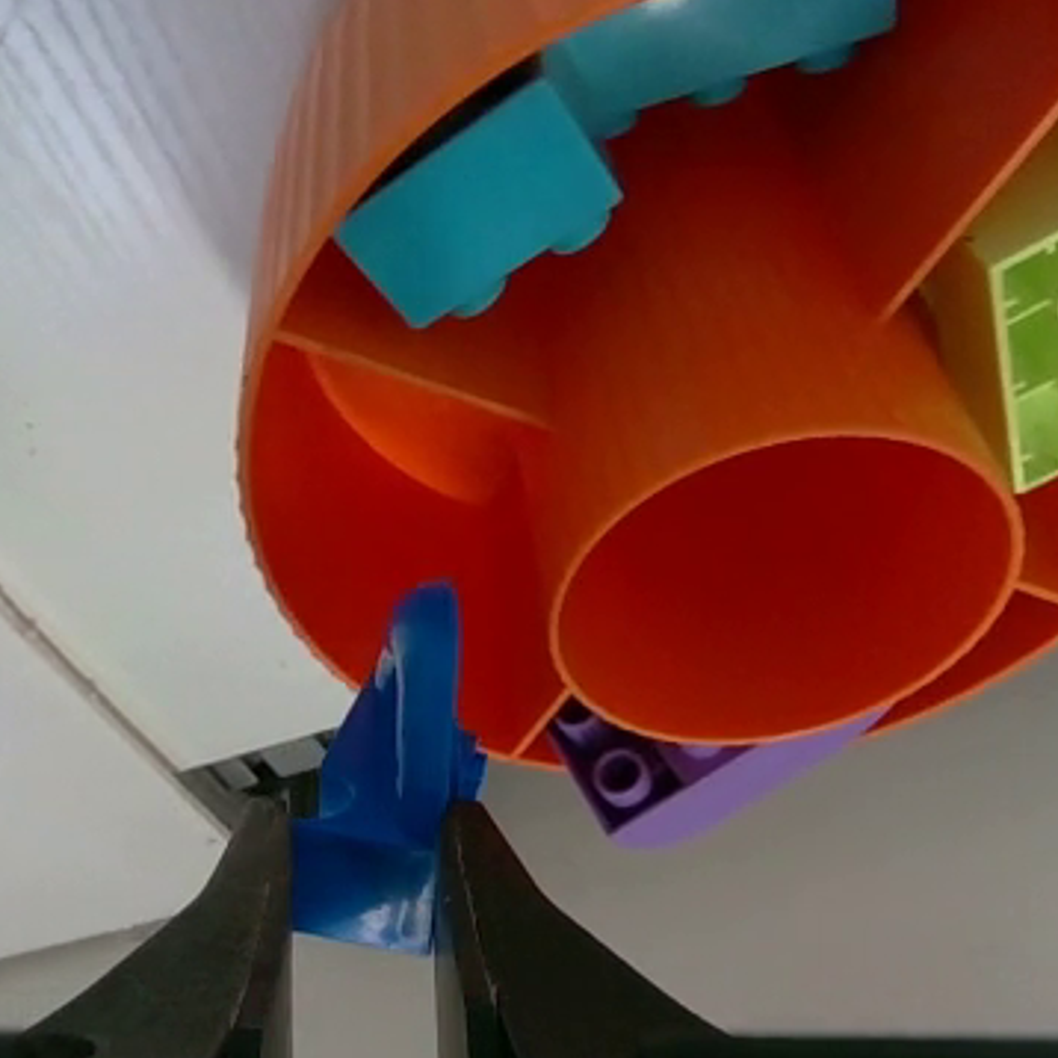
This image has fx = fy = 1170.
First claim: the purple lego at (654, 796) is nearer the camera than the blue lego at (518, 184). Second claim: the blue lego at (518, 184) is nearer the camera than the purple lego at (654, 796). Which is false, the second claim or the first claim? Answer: the first claim
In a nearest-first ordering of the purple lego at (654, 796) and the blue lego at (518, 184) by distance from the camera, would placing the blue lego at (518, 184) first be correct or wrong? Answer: correct
